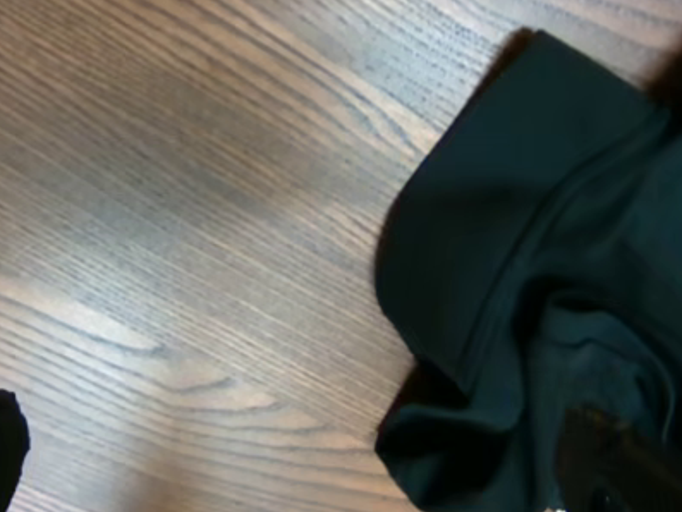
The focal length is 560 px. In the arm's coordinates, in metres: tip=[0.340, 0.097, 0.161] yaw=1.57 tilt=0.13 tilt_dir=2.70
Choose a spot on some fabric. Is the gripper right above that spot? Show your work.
Fabric: at (608, 274)
Where the gripper would land: (270, 175)
Error right in the image ≈ 0.170 m
Error up in the image ≈ -0.051 m
Image right, in the arm's axes = (cos(yaw), sin(yaw)) = (cos(1.57), sin(1.57)) = (0.001, 1.000)
Image up, in the arm's axes = (-sin(yaw), cos(yaw)) = (-1.000, 0.001)
Move = error right · image right + error up · image up = 0.170 · (0.001, 1.000) + (-0.051) · (-1.000, 0.001) = (0.051, 0.170) m
Target = tip + move = (0.340, 0.097) + (0.051, 0.170) = (0.391, 0.267) m
Distance to move = √(0.051² + 0.170²) = 0.177 m
Lined up (within 0.02 m)? 0.177 ≥ 0.02, so no
